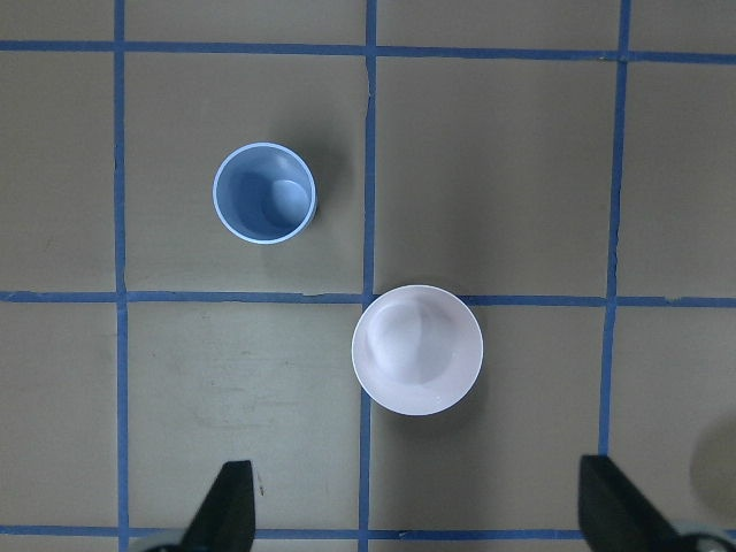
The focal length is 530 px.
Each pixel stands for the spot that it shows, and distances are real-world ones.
distance from point (100, 418) to point (389, 29) ... 47.3 cm
point (28, 225) z-depth ... 51.6 cm
the pale pink bowl at (416, 351) camera depth ... 52.7 cm
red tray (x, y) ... not in view
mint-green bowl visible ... no
